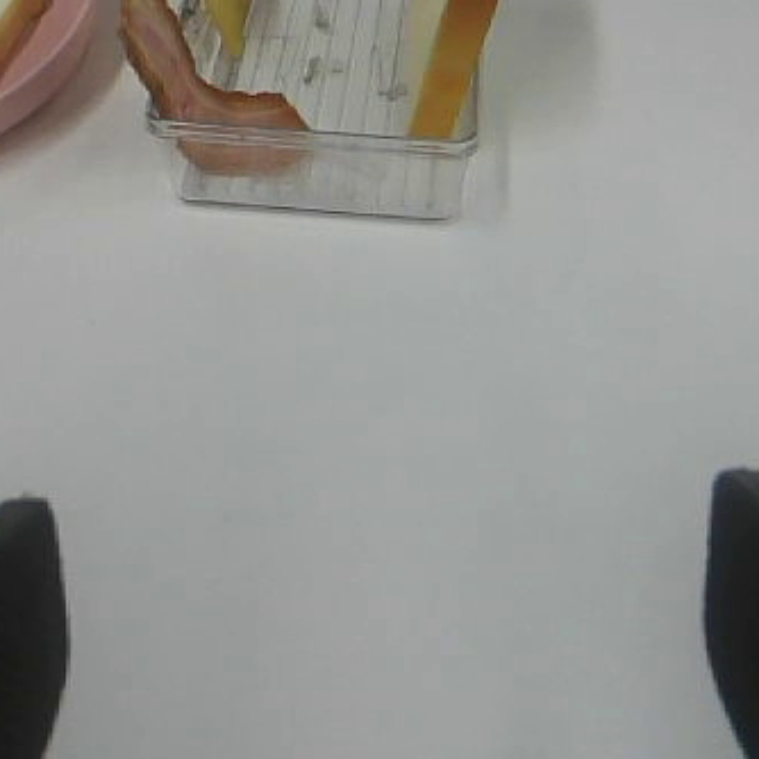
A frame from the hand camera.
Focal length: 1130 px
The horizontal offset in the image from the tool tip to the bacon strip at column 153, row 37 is 0.076 m to the left.
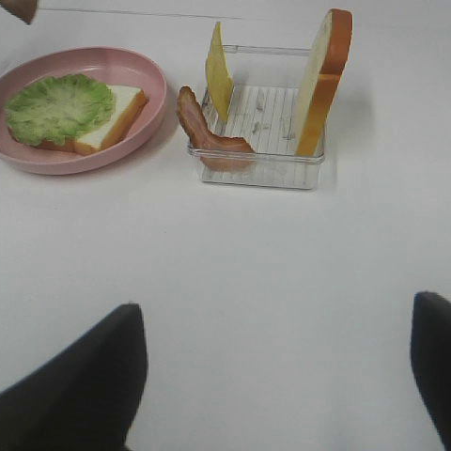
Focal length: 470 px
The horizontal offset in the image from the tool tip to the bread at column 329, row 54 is 0.058 m to the right.
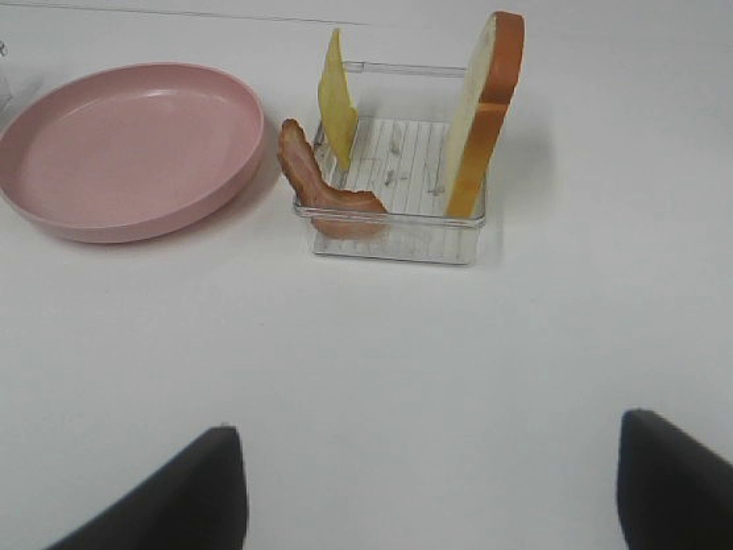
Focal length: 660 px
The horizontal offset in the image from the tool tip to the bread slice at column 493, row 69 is 0.052 m to the right.
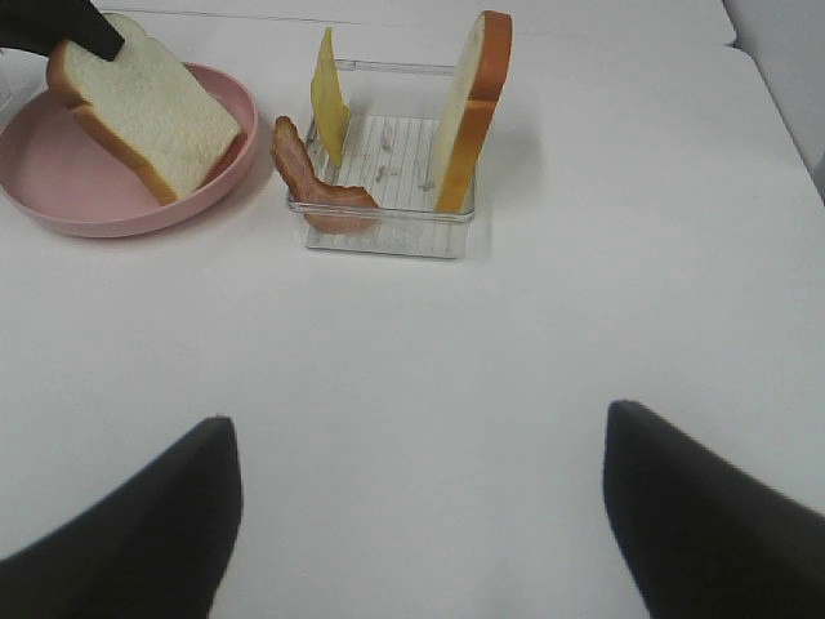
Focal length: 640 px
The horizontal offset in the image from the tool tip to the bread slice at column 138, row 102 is 0.191 m to the left.
